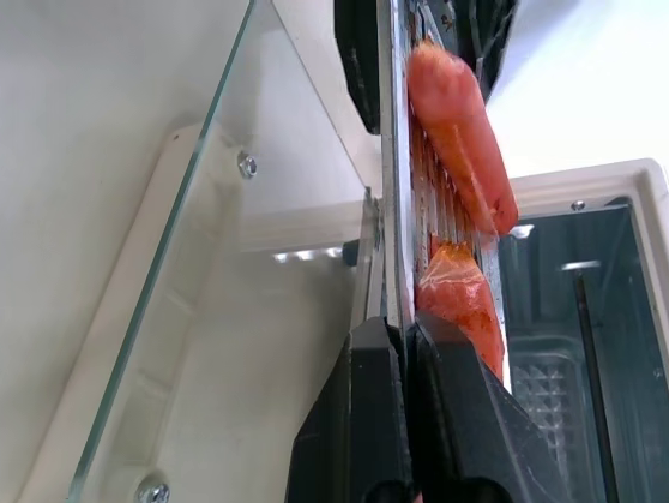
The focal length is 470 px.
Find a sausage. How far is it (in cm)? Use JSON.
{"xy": [443, 89], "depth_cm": 11.7}
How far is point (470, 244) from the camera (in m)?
0.17
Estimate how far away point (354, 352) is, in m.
0.07
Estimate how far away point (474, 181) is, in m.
0.15
